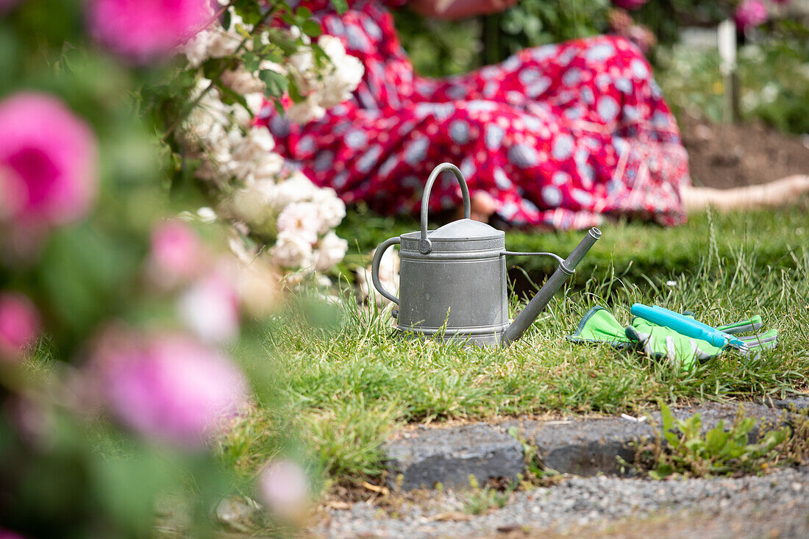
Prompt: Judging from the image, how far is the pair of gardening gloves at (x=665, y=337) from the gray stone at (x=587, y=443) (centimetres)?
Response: Straight line: 21.8 cm.

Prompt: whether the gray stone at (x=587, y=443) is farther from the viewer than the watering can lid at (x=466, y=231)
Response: nope

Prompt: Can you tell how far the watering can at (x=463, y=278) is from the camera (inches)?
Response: About 61.1 in from the camera.

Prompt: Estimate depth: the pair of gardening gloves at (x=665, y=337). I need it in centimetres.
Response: I'd estimate 148.7 cm.

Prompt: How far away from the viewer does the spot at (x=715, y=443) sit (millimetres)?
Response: Roughly 1332 mm from the viewpoint.

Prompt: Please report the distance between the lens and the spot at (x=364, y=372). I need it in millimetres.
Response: Maybe 1421 mm.

